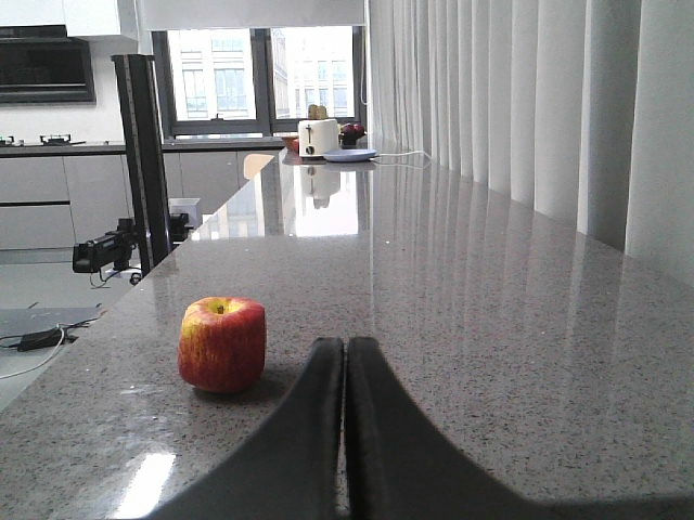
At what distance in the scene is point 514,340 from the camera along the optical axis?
49.8 centimetres

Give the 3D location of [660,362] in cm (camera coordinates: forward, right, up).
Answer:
(45.0, 25.7, -10.0)

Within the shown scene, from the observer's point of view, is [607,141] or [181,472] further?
[607,141]

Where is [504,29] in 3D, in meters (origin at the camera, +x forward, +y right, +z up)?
(1.255, 0.357, 0.495)

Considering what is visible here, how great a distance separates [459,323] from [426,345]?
6.1cm

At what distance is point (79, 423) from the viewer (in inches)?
15.04

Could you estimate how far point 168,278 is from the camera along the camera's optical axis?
0.708m

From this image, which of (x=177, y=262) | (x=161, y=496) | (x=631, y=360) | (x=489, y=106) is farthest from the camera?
(x=489, y=106)

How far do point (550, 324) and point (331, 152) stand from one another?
1.823m

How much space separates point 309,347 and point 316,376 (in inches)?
15.87

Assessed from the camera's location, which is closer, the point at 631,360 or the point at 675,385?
the point at 675,385

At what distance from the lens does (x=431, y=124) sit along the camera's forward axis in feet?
7.086

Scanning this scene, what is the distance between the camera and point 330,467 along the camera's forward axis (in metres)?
0.073

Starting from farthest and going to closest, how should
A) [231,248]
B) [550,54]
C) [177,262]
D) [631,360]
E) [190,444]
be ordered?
[550,54]
[231,248]
[177,262]
[631,360]
[190,444]

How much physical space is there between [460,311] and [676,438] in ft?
0.813

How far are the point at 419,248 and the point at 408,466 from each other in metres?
0.759

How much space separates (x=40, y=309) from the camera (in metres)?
3.081

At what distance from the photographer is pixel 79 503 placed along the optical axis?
0.305 metres

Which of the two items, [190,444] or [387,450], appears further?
[190,444]

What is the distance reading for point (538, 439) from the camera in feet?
1.156

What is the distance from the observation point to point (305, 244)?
2.860 ft

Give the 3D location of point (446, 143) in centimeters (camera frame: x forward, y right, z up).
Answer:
(185.5, 33.0, 34.2)

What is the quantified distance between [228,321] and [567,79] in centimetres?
80.7
